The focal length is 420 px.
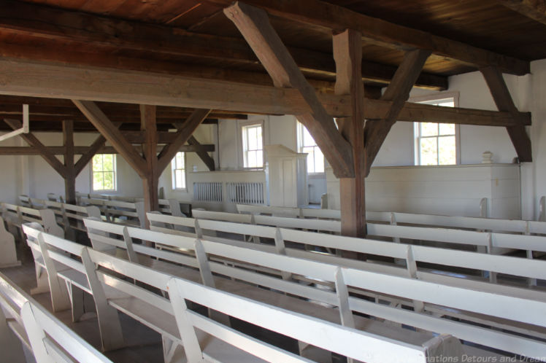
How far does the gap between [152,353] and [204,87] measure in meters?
1.97

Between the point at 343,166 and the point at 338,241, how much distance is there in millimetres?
1254

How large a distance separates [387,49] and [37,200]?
766cm

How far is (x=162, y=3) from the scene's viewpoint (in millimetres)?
3866

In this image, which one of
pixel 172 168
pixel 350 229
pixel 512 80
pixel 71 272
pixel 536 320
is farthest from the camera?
pixel 172 168

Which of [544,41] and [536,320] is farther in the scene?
[544,41]

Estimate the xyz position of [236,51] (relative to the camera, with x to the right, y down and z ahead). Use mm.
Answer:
(-442, -1563, 5070)

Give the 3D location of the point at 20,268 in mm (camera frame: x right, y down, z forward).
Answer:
(-3378, 1168, 5705)

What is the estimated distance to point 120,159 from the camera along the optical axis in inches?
611

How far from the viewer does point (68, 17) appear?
13.0 feet

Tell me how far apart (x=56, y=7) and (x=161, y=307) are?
316 centimetres

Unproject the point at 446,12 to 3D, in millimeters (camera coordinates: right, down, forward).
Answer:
(1746, -1709, 4244)

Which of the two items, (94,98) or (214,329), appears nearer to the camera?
(214,329)

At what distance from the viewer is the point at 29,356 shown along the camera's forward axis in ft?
9.90

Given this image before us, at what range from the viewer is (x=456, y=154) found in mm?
7764

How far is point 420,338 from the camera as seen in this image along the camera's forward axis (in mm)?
1939

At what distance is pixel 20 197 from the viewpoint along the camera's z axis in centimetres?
1056

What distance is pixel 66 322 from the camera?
11.6 ft

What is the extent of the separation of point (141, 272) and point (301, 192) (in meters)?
6.63

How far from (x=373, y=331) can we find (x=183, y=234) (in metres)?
2.59

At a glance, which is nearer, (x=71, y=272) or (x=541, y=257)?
(x=71, y=272)

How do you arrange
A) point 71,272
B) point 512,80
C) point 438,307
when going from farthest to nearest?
point 512,80
point 71,272
point 438,307

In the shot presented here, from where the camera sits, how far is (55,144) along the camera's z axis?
1413cm
